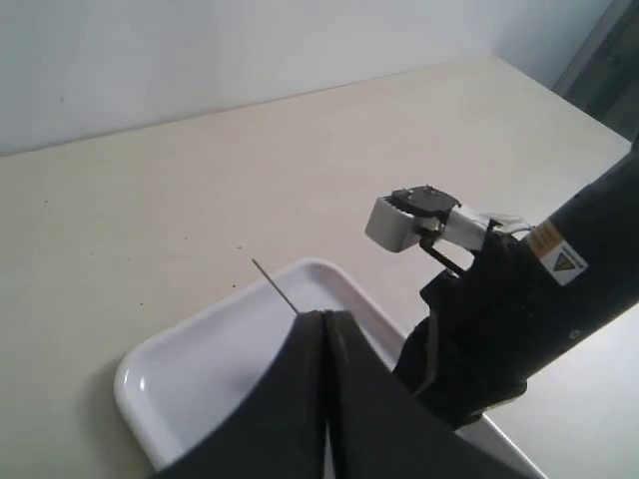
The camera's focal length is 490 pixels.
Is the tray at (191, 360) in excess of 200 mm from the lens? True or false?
true
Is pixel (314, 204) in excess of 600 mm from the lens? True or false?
false
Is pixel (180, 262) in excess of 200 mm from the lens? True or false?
true
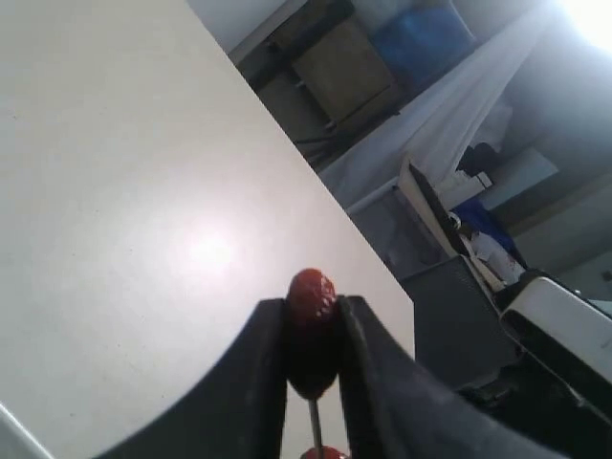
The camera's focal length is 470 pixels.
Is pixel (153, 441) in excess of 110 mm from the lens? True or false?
false
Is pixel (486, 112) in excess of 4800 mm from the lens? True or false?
false
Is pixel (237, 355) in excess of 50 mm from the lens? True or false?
true
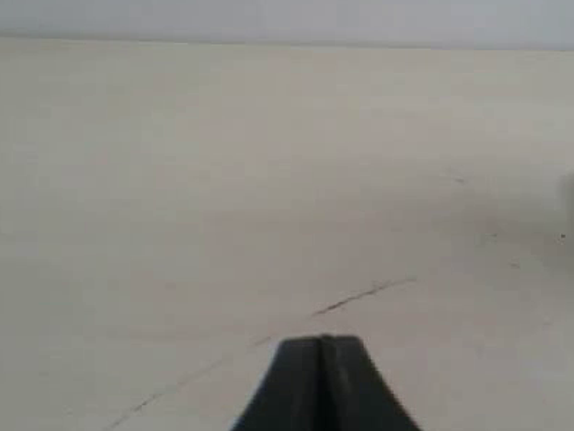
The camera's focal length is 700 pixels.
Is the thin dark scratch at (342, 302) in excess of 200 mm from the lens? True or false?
true
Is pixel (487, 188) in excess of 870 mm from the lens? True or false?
false
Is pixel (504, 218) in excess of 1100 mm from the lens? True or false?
false
